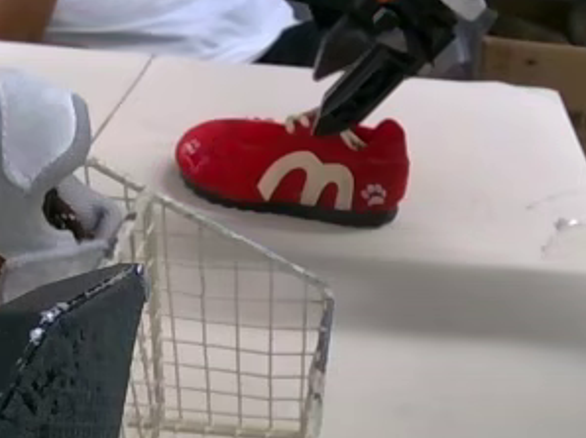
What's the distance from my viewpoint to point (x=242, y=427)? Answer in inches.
roughly 13.0 in
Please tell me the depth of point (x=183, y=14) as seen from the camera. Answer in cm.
roughly 98.9 cm
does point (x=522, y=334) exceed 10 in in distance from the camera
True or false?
true
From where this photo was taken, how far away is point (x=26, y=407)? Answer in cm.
roughly 6.7 cm
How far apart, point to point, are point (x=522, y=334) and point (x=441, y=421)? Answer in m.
roughly 0.083 m
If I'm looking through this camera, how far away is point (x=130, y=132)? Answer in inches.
roughly 22.1 in
